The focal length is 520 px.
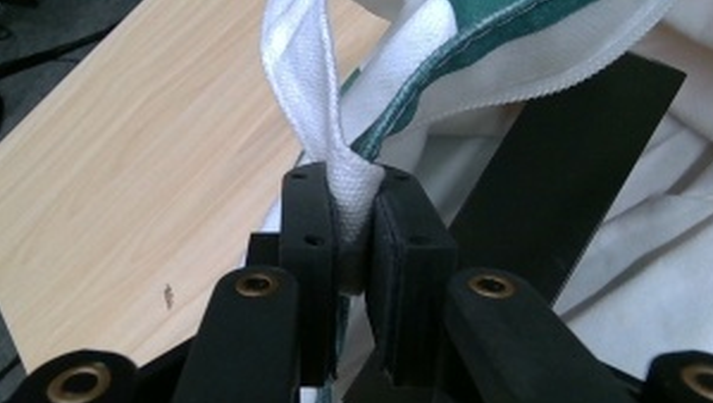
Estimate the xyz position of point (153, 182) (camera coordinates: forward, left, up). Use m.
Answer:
(0.344, 0.139, 0.013)

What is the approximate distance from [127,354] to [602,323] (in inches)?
10.31

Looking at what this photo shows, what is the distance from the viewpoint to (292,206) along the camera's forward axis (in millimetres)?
95

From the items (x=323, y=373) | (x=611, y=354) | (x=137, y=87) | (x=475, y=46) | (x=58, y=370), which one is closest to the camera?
(x=58, y=370)

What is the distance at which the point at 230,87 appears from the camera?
35.3 centimetres

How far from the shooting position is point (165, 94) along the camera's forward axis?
367 mm

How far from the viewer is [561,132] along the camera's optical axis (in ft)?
0.723

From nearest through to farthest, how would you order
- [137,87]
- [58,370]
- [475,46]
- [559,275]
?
[58,370]
[475,46]
[559,275]
[137,87]

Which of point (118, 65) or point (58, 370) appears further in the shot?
point (118, 65)

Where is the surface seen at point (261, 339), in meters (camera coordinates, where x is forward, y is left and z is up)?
(0.063, 0.012, -0.017)

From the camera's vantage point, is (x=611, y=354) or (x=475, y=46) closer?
(x=475, y=46)

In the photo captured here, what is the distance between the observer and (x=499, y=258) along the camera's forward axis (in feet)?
0.687

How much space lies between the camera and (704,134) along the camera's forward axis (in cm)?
25.2

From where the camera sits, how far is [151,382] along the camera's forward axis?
0.065m

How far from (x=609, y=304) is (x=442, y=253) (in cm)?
17.7

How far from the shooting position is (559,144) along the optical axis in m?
0.219

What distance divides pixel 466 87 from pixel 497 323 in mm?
72

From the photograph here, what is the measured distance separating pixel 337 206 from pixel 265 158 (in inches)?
9.16

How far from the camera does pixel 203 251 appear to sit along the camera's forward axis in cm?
31.6

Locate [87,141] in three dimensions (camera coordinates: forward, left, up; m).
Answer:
(0.374, 0.203, 0.045)

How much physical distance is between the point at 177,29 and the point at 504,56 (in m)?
0.330

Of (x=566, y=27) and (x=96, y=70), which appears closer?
(x=566, y=27)

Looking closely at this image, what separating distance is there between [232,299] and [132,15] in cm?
40.7
